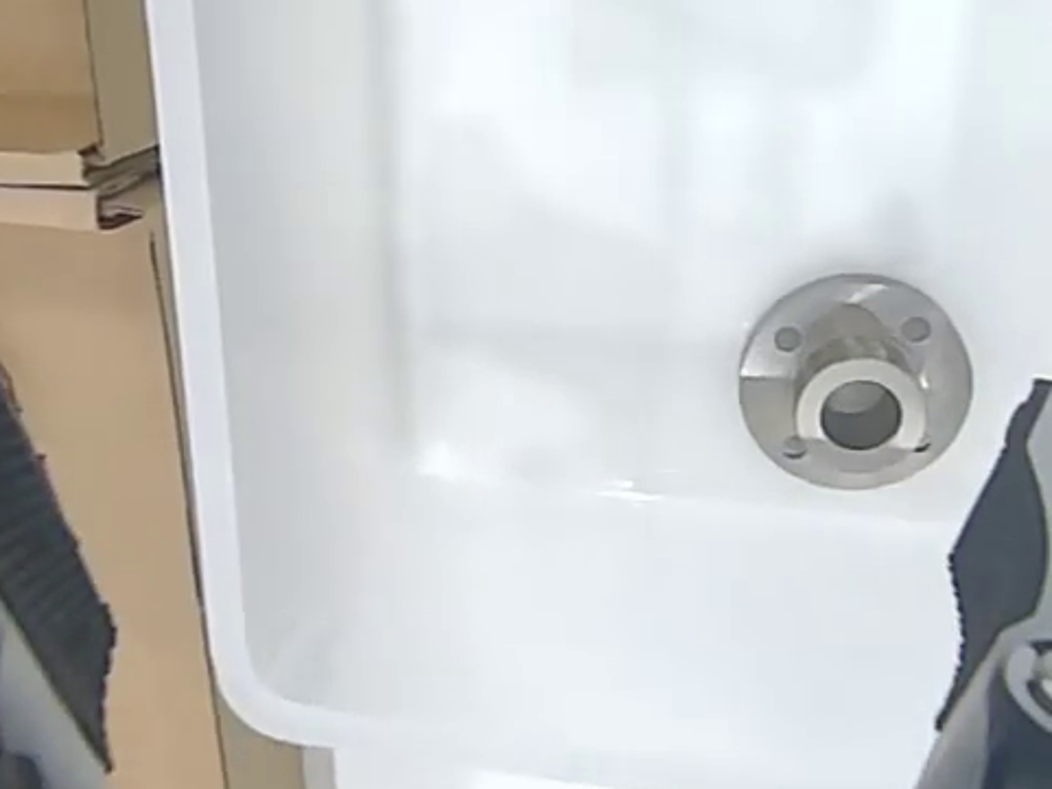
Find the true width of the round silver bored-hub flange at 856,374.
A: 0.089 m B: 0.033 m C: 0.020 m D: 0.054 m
D
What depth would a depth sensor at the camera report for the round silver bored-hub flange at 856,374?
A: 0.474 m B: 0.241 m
B
